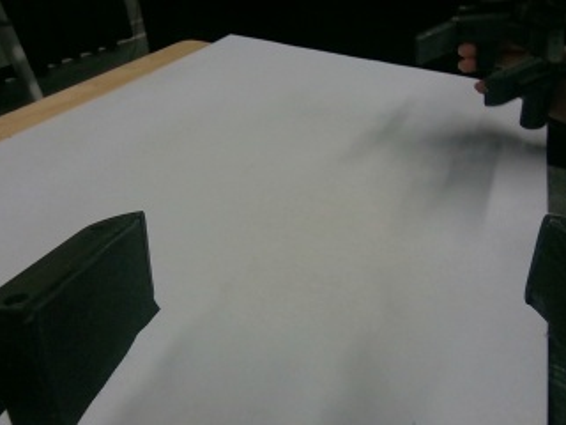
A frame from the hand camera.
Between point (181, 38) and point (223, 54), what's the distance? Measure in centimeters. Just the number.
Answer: 81.3
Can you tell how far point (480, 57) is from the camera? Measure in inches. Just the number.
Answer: 13.4
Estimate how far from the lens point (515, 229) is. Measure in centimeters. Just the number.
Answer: 29.7
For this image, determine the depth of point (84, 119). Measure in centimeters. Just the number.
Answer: 43.3
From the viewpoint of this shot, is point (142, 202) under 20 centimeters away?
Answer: No
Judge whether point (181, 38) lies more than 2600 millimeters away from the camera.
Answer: No
